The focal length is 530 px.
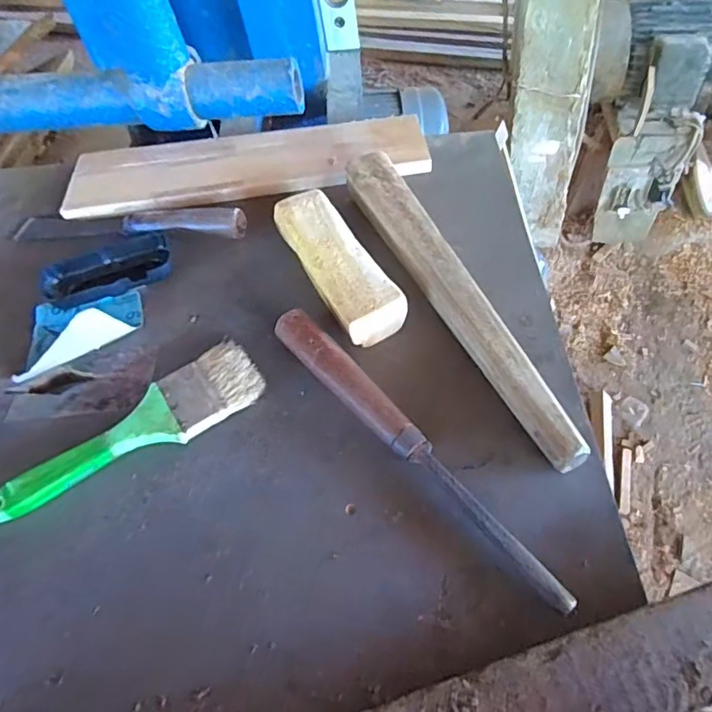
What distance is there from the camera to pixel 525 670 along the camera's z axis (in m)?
0.291

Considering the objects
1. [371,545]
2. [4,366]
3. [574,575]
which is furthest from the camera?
[4,366]

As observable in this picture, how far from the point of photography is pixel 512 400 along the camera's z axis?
1.268 ft

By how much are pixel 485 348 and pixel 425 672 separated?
0.711 ft

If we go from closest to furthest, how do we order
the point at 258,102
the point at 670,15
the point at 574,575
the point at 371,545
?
the point at 258,102 → the point at 574,575 → the point at 371,545 → the point at 670,15

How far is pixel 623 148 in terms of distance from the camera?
112.1 cm

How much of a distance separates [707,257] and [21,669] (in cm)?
162.8

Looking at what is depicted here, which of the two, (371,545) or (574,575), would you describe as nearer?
(574,575)

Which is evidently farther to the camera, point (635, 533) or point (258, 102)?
point (635, 533)

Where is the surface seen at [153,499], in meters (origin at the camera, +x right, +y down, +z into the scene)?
(-0.135, 0.098, 0.405)

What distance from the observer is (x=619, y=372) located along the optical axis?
1214mm

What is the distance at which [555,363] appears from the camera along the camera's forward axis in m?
0.417

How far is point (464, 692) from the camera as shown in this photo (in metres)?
0.293

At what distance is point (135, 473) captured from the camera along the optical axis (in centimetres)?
41.8

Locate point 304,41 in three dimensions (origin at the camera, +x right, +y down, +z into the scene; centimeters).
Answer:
(-6.3, -41.9, 69.0)

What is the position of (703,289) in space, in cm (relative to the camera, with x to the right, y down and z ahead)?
(96.7, -18.6, 131.5)

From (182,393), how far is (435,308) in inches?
8.29

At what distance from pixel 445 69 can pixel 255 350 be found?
6.285 ft

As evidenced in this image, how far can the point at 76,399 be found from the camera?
1.533 ft

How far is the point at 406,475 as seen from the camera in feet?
1.250

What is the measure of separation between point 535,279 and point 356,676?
1.105ft

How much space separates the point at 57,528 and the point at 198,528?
0.096m
